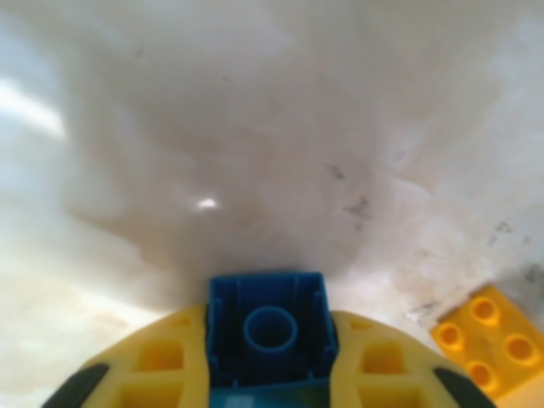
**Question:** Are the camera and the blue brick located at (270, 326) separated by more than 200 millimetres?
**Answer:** no

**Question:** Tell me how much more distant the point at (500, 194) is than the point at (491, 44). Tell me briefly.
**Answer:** It's 28 millimetres farther away.

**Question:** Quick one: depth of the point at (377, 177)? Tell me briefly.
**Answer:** Around 87 millimetres.

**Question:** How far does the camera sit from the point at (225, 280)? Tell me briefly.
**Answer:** It's roughly 90 millimetres from the lens.

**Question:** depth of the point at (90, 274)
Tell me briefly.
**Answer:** I'd estimate 85 millimetres.

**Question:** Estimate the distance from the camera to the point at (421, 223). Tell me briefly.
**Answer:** 100 millimetres or so.

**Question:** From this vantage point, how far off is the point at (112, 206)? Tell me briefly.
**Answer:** That's 76 millimetres.

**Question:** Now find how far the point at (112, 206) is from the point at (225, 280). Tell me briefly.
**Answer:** Roughly 34 millimetres in a straight line.

